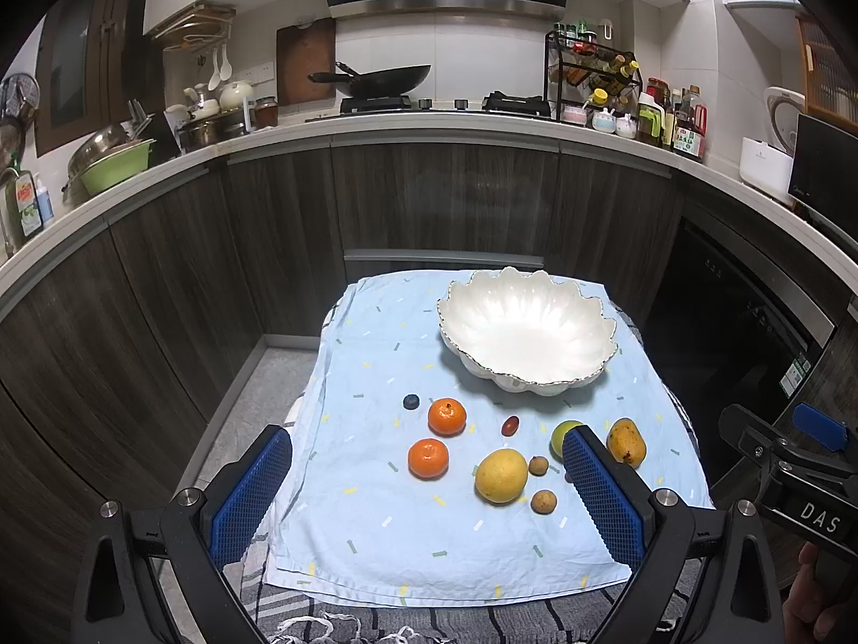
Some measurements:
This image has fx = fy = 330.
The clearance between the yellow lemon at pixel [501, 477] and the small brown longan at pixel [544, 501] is 1.7 centimeters.
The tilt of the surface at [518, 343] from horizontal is 2°.
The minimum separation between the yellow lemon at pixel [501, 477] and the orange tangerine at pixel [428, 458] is 3.7 centimeters.
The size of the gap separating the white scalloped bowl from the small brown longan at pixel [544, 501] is 12.1 centimeters.
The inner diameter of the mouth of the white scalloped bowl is 26.4 centimeters.
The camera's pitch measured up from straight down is 53°.
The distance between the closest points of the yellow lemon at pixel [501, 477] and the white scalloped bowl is 8.7 centimeters.
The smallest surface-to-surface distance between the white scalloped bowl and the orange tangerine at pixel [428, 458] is 9.8 centimeters.
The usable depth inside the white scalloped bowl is 5.8 centimeters.
